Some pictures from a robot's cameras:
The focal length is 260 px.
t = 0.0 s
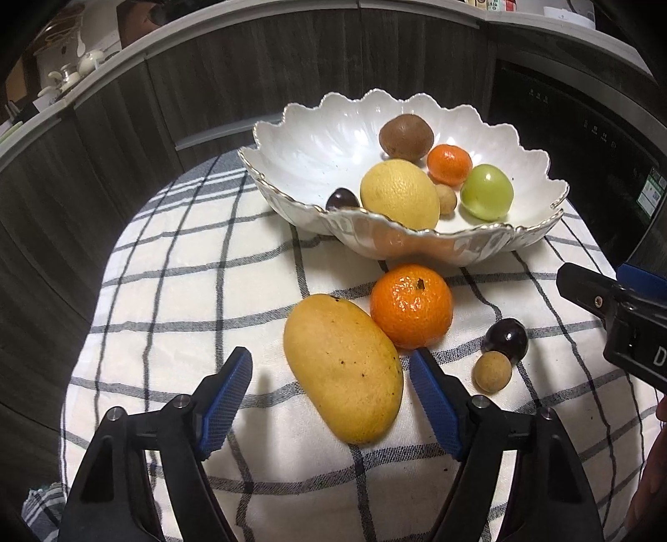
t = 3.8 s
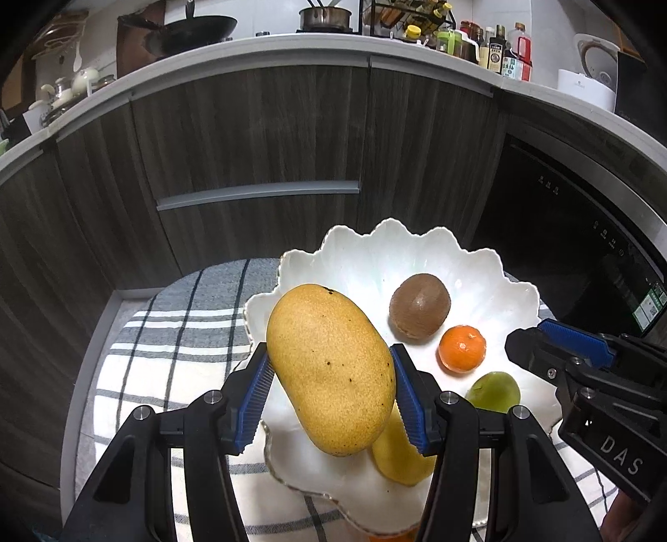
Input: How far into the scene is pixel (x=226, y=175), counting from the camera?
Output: 23.1 inches
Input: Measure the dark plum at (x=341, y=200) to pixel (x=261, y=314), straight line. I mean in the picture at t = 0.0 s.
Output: 3.9 inches
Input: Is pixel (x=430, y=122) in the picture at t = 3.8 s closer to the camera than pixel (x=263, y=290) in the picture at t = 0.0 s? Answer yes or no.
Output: no
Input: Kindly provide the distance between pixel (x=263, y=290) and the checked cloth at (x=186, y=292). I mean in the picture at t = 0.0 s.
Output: 2.6 inches
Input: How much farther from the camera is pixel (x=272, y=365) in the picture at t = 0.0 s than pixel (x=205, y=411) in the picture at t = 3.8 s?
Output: 3.0 inches
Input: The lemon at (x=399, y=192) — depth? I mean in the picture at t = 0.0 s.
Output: 5.9 inches
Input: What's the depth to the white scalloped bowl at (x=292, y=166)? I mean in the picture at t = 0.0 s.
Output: 8.9 inches
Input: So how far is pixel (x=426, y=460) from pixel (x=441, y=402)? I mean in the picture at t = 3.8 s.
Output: 3.9 inches
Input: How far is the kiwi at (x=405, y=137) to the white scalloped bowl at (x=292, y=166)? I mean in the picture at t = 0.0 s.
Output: 4.7 inches
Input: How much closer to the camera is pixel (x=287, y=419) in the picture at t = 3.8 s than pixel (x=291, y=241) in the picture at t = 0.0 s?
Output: 1.6 inches
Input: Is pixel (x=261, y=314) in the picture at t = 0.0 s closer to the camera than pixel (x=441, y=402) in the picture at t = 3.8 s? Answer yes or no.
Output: no
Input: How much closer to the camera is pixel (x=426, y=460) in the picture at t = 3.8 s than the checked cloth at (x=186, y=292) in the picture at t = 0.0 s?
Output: 1.9 inches
